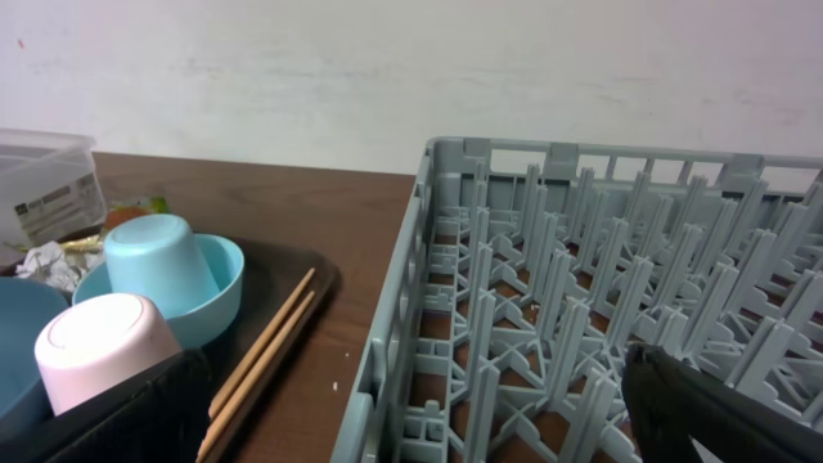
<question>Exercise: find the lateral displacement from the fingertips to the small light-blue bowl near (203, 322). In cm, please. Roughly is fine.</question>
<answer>15 centimeters to the left.</answer>
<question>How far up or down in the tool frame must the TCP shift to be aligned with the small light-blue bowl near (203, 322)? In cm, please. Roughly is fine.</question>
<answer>11 centimeters down.</answer>
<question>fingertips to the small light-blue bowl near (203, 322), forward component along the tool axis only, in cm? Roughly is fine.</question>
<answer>17 centimeters.</answer>
